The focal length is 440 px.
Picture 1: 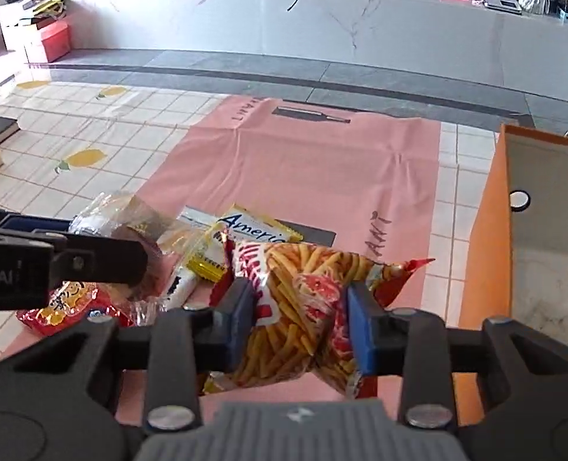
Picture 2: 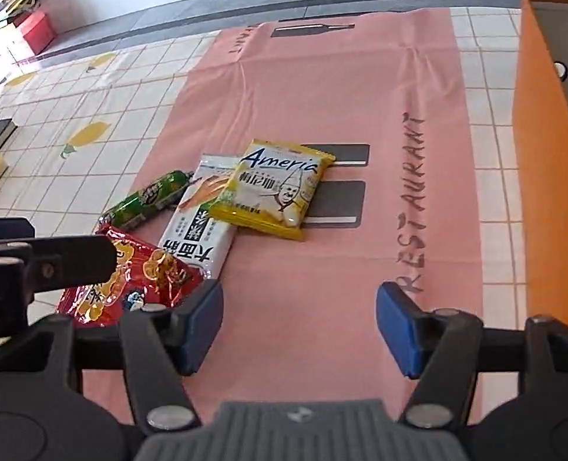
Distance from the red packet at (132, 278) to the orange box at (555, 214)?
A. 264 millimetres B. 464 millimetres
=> A
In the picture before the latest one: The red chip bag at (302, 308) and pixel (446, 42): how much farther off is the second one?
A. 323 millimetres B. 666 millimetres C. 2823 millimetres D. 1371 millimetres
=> D
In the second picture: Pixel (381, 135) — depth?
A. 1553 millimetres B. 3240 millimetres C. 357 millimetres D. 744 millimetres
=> C
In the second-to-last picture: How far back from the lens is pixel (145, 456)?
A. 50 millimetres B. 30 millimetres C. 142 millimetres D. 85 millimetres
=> A
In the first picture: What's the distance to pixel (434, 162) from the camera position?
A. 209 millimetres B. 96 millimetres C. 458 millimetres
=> C
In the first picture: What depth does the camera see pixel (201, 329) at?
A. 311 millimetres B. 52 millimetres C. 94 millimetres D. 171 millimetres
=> C
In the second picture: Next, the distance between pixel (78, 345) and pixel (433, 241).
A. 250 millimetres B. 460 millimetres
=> A
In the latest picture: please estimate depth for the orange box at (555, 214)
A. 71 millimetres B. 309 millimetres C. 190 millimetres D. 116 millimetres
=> C
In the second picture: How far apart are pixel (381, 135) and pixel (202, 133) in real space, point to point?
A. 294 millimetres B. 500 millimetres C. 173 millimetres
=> C
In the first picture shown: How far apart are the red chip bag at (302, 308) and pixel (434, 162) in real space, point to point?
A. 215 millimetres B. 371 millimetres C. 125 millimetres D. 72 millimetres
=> B
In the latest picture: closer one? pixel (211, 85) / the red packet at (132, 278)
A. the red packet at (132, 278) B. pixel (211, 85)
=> A
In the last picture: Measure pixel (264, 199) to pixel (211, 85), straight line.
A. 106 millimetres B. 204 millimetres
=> B
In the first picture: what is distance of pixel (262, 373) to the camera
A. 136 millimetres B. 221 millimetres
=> A
